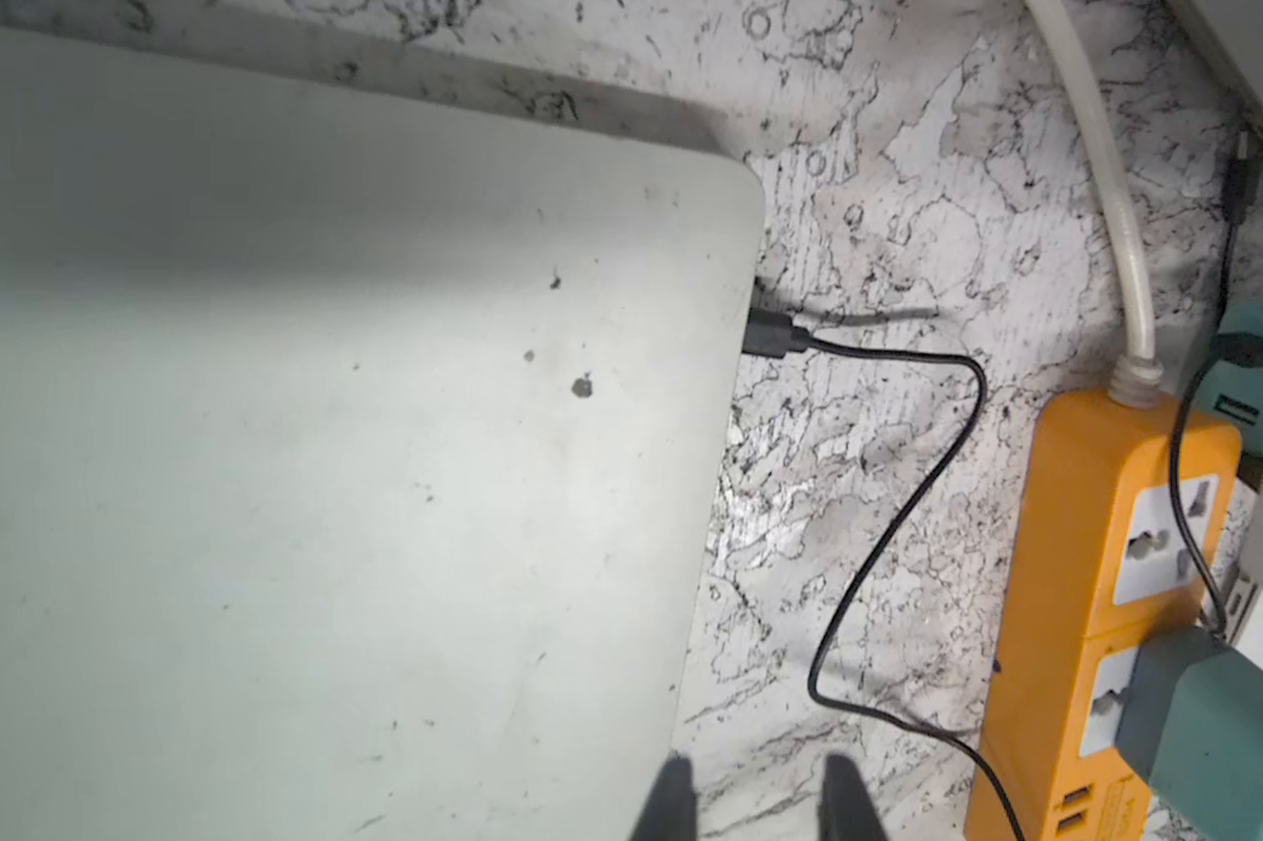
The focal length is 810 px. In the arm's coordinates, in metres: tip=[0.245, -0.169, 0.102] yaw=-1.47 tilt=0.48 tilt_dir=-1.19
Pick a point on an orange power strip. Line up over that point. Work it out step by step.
Orange power strip: at (1099, 583)
Going straight down, the gripper lands at: (562, 486)
Gap right in the picture: about 0.134 m
Gap up in the picture: about -0.051 m
Picture right, in the arm's axes = (cos(yaw), sin(yaw)) = (cos(-1.47), sin(-1.47)) = (0.101, -0.995)
Picture up, in the arm's axes = (-sin(yaw), cos(yaw)) = (0.995, 0.101)
Move = gap right * picture right + gap up * picture up = 0.134 * (0.101, -0.995) + (-0.051) * (0.995, 0.101) = (-0.037, -0.138) m
Goal = tip + move = (0.245, -0.169) + (-0.037, -0.138) = (0.208, -0.307) m
Length of the move = sqrt((-0.037)^2 + (-0.138)^2) = 0.143 m
Lined up before moving (within 0.02 m)? 0.143 >= 0.02, so no
